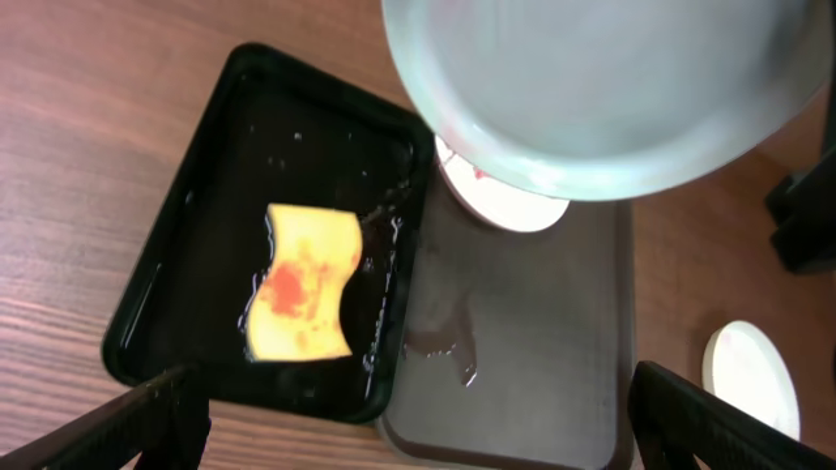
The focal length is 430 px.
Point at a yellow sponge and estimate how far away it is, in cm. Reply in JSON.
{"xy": [305, 282], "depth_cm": 31.1}
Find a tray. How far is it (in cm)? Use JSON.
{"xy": [549, 325], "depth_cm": 44.4}
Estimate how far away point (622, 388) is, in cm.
46.5
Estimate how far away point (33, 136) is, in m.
0.29
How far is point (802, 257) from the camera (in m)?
0.12
